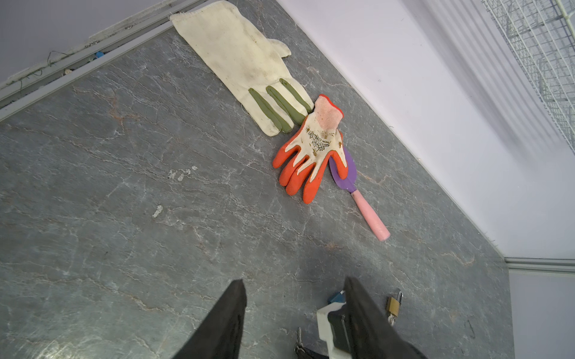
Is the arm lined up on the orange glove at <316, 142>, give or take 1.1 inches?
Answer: No.
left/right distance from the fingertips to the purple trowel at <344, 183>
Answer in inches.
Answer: Around 4.4 inches right.
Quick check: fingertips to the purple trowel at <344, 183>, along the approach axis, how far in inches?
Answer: Still 11.8 inches.
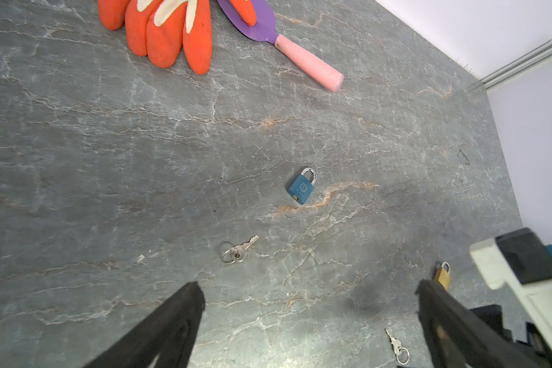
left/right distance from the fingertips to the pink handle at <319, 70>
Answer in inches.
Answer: Around 0.9 inches right.
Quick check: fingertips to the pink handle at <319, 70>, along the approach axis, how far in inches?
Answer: Still 10.0 inches.
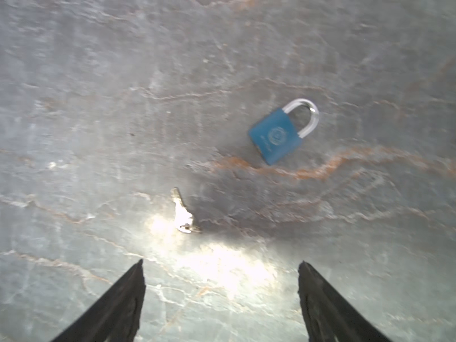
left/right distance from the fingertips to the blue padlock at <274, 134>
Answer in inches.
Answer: Around 1.3 inches right.
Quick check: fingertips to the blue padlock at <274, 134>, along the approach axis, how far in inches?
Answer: Still 1.9 inches.
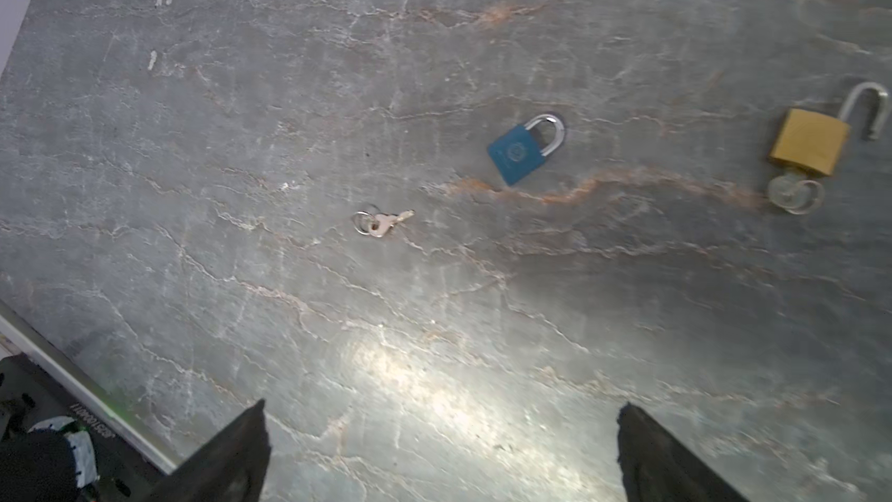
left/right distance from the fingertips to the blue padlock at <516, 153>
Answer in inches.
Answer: Around 1.7 inches right.
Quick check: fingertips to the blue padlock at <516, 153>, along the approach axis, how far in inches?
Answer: Still 5.2 inches.
